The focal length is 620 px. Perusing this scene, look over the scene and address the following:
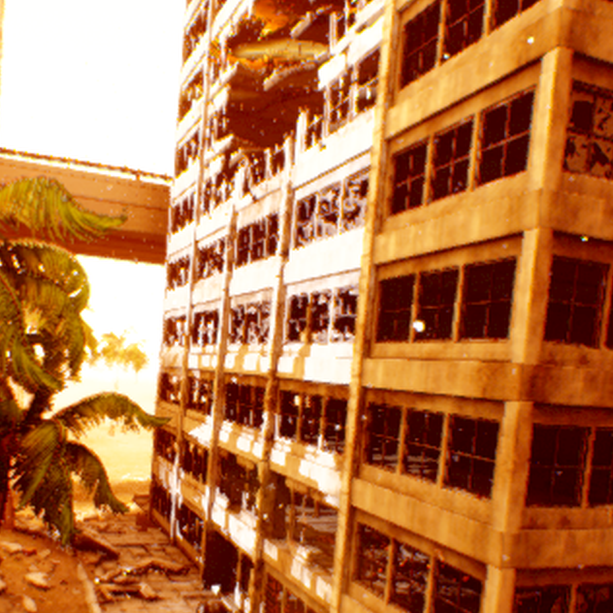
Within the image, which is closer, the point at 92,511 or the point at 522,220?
the point at 522,220

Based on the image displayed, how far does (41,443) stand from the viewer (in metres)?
8.28

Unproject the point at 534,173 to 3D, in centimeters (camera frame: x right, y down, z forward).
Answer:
(380, -216, 1217)

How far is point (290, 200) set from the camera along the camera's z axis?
20.9m

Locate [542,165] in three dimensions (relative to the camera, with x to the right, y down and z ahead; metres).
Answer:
(3.88, -2.26, 12.05)

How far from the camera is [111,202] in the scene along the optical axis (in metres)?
35.7

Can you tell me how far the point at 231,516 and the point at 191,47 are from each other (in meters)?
24.9

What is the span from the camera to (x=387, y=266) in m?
15.9

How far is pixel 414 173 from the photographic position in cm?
1989

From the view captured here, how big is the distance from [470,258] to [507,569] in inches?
235

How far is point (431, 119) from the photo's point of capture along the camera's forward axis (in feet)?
49.8

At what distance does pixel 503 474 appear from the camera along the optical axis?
11571 mm

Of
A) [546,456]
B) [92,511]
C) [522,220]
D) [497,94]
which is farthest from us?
[92,511]

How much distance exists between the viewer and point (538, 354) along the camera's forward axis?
1198cm

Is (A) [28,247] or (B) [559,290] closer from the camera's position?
(A) [28,247]

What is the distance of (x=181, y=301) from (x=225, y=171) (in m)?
6.47

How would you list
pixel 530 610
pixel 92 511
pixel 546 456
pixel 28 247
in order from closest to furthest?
pixel 28 247 < pixel 530 610 < pixel 546 456 < pixel 92 511

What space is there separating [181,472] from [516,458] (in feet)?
66.5

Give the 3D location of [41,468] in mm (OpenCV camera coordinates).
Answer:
(-3682, 2242, 7939)

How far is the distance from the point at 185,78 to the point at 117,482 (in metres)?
26.6

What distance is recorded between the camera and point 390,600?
13.9 meters

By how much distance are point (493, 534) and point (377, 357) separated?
533cm

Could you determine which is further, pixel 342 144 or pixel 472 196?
pixel 342 144
